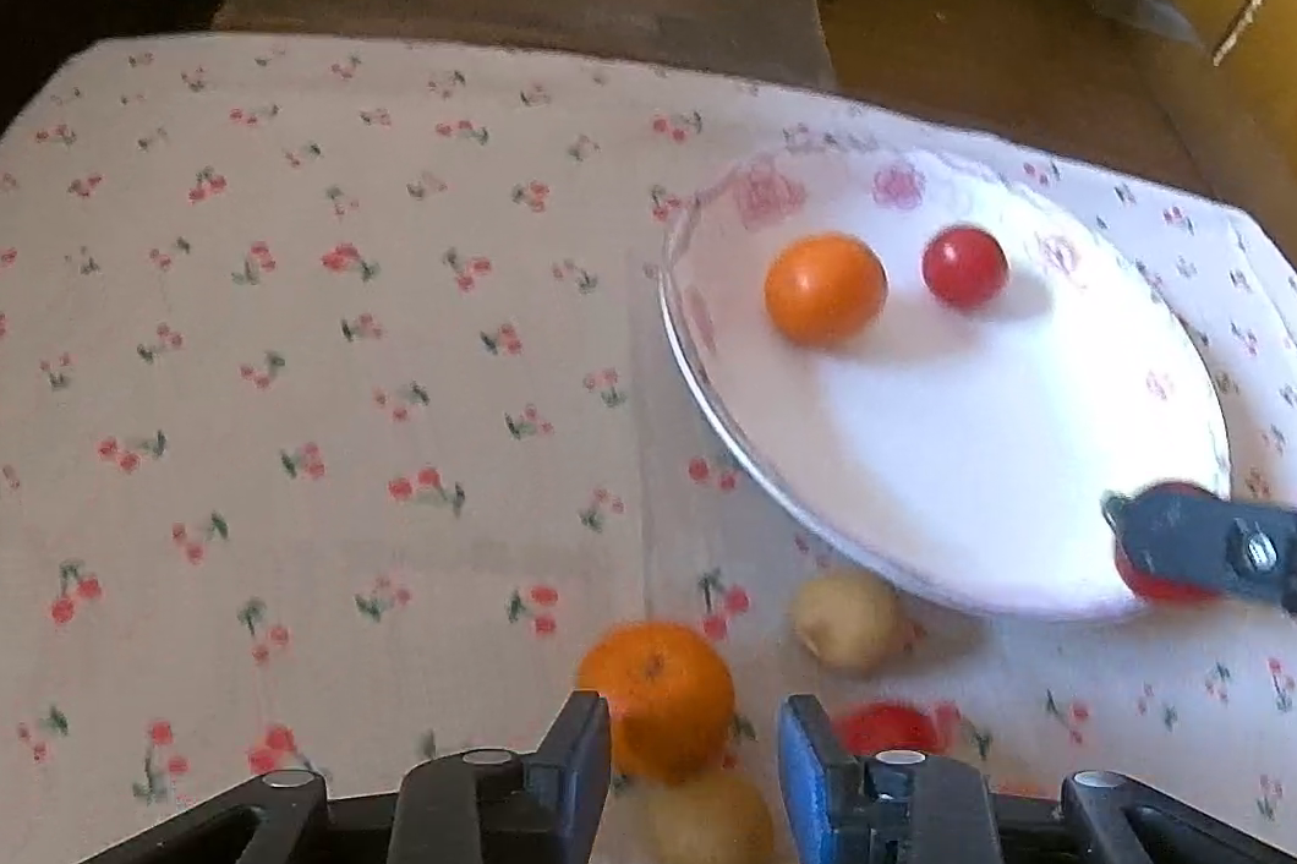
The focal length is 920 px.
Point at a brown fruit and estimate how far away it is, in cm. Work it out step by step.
Pixel: (847, 617)
Edges: (822, 574), (879, 668)
Apparent size = sqrt((879 - 822)**2 + (668 - 574)**2) = 110 px
Actual size ~ 2.6 cm
Depth = focal length * actual size / apparent size = 920 * 2.6 / 110 = 21.7 cm
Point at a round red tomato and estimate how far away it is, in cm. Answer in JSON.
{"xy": [963, 266], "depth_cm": 28.8}
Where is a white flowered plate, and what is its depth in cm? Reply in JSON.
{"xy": [1012, 461], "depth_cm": 27.2}
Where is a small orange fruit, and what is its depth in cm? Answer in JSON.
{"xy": [824, 285], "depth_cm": 25.8}
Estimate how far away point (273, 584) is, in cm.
20.1
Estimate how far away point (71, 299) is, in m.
0.23
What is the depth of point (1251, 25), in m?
0.83
